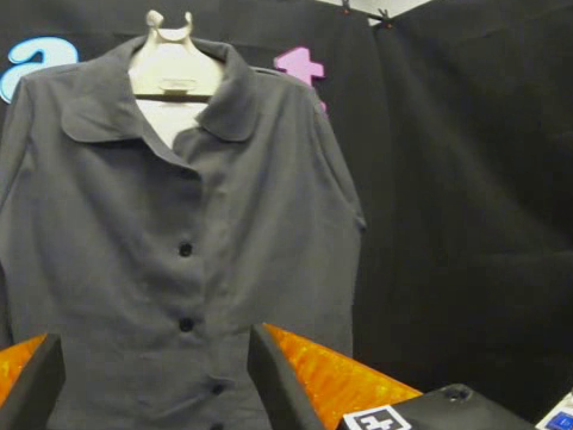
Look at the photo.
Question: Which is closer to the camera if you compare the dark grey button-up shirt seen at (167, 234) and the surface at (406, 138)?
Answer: It's the dark grey button-up shirt seen at (167, 234).

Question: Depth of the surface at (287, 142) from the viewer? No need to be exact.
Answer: Maybe 50cm.

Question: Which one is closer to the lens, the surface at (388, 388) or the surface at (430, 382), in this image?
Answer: I'd say the surface at (388, 388).

